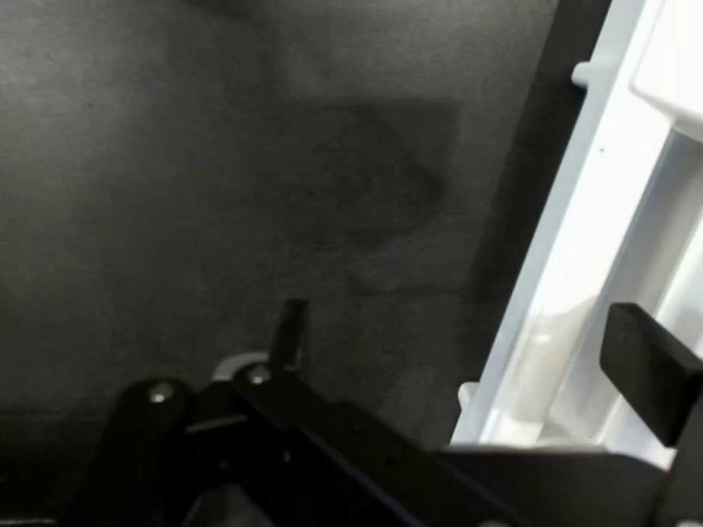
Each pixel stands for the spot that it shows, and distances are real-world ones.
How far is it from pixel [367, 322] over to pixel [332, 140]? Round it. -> About 3 in.
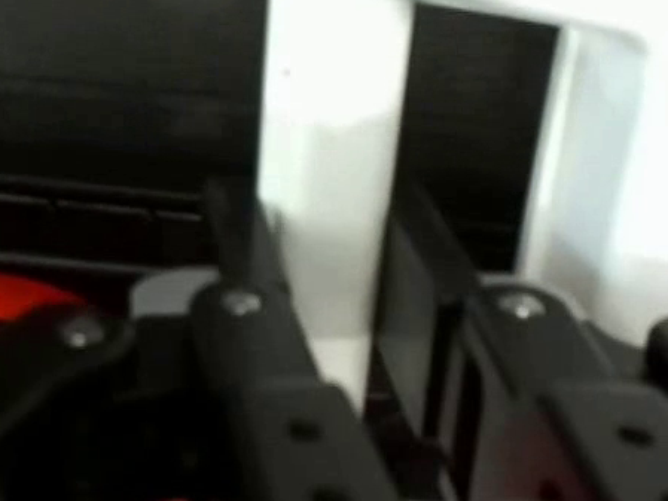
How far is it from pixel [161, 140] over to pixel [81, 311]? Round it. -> About 9 in.
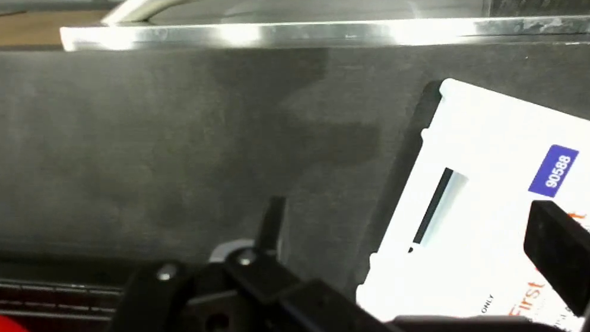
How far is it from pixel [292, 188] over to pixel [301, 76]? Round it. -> About 4 in.
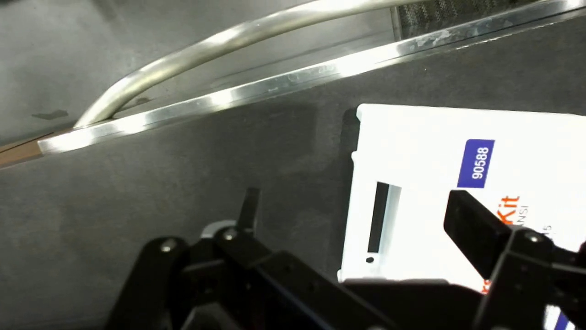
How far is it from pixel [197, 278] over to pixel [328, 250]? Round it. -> About 10 in.
